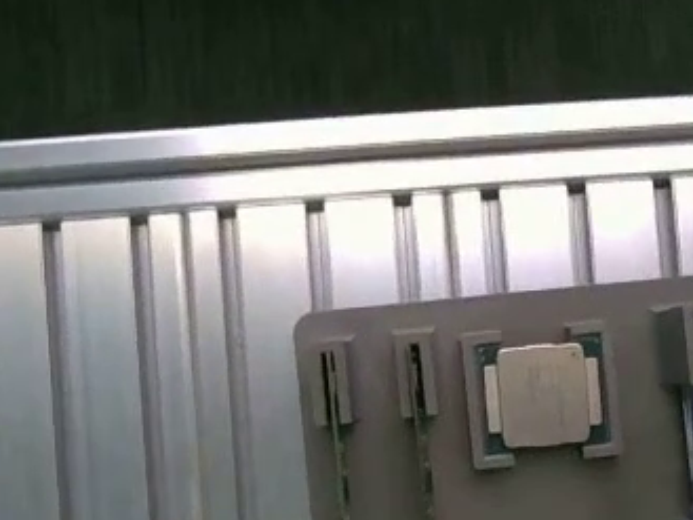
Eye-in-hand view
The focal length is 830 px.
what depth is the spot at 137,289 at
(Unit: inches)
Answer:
15.5 in
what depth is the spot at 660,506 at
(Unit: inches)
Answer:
13.6 in
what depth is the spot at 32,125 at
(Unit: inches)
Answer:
51.2 in
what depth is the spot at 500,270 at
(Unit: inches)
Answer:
14.9 in
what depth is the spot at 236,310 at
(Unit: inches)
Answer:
15.3 in
